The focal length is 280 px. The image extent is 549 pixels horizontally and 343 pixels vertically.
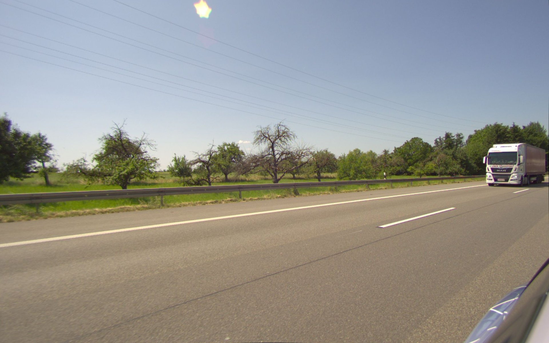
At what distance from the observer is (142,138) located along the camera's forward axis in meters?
26.4

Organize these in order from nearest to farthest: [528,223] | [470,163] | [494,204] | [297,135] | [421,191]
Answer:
1. [528,223]
2. [494,204]
3. [421,191]
4. [297,135]
5. [470,163]

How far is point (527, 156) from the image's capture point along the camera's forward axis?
26696 millimetres

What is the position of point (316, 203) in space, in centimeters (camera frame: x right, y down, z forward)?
(199, 147, 1241)

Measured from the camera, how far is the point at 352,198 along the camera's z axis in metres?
14.3

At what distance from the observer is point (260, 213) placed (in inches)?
378

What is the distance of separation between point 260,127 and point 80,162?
21193 mm

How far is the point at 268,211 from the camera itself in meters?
9.89

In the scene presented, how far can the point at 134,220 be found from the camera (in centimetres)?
828

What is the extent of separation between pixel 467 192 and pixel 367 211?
12253 mm

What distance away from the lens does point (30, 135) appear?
24.3 metres

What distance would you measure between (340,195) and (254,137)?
24039 millimetres

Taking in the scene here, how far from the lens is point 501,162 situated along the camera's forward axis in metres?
26.4

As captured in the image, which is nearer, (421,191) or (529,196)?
(529,196)

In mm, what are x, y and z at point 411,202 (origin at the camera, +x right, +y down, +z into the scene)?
(6279, 1465, 12722)

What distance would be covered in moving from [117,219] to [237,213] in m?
3.67

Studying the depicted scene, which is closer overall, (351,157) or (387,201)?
(387,201)

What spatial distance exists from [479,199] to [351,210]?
26.4 feet

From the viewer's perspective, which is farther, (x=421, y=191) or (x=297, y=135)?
(x=297, y=135)

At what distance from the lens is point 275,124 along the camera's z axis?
124 feet

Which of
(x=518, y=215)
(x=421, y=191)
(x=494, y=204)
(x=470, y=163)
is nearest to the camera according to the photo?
(x=518, y=215)

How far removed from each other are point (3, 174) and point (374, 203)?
25142mm

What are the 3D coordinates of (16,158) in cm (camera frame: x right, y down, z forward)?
(-1845, -68, 2058)
